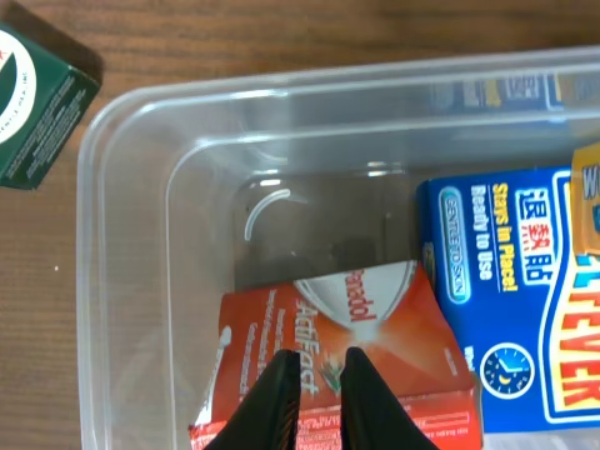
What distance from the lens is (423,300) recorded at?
0.486 feet

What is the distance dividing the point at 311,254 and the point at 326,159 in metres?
0.04

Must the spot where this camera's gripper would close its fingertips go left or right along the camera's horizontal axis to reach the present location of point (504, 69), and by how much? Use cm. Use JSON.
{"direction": "right", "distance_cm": 4.6}

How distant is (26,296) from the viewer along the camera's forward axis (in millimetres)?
209

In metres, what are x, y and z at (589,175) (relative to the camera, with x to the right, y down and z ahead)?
(0.105, -0.018, 0.143)

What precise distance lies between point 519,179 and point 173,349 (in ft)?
0.47

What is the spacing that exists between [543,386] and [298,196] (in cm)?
12.9

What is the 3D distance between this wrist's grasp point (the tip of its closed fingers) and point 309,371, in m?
0.03

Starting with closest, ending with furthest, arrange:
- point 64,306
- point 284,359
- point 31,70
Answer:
point 284,359 < point 31,70 < point 64,306

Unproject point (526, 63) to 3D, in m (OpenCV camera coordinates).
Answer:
(0.053, -0.038, 0.093)

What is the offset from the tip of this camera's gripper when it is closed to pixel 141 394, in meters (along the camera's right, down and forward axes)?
(-0.047, 0.015, 0.022)

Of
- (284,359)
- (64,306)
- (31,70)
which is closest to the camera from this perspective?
(284,359)

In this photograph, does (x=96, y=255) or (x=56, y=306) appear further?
(x=56, y=306)

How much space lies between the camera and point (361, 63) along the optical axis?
0.643 feet

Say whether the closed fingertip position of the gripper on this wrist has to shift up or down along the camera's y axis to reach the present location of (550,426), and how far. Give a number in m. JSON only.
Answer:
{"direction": "down", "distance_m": 0.044}

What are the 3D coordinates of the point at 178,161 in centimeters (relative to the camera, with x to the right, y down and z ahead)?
(-3.7, -1.9, 12.5)

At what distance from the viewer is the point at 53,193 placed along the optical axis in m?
0.21

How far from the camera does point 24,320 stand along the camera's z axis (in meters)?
0.21

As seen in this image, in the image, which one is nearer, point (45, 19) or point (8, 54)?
point (8, 54)

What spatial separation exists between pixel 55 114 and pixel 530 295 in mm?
222

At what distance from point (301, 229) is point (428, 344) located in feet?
0.28

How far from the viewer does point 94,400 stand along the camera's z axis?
0.10 metres

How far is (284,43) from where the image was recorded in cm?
20.0

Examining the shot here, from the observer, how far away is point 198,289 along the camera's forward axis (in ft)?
0.63

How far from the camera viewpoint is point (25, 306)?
0.686 feet

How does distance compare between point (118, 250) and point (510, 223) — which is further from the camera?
point (510, 223)

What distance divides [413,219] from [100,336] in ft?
0.46
